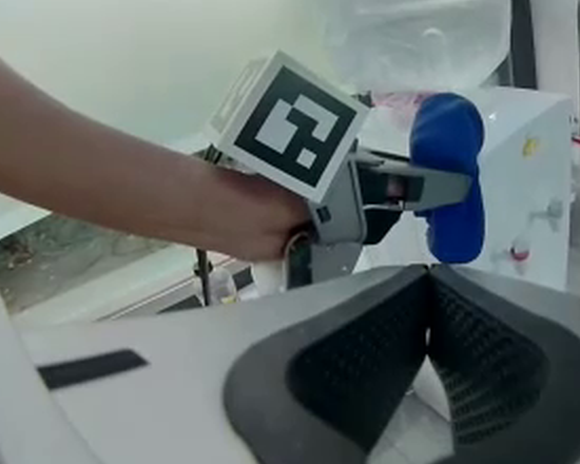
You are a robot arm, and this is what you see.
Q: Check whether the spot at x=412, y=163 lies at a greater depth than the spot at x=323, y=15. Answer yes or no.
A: no
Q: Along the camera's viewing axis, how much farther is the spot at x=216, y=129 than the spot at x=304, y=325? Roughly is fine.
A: That's about 11 centimeters.
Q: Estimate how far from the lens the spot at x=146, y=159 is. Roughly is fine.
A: Around 20 centimeters.
